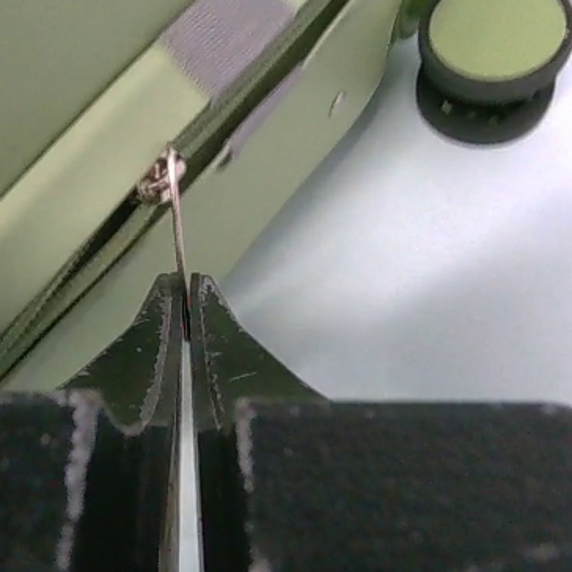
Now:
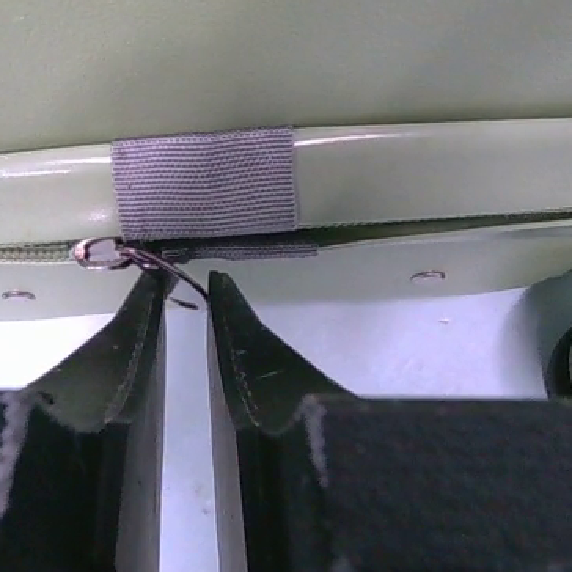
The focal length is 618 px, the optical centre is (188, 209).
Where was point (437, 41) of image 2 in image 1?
out of view
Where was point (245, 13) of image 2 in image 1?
out of view
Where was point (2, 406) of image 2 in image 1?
on the gripper
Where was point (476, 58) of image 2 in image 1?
out of view
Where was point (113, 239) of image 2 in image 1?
moved
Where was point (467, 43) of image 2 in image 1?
out of view
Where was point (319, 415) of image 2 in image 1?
on the gripper
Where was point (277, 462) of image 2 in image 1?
on the gripper
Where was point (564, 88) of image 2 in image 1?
out of view
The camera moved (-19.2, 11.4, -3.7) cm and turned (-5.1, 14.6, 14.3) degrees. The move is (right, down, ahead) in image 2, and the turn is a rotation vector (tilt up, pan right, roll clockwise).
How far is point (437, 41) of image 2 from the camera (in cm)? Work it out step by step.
Match in image 1: out of view, so can't triangulate
Depth by eye ~ 8.9 cm
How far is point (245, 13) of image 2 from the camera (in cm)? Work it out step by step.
Match in image 1: out of view, so can't triangulate
Depth by eye ~ 8.4 cm
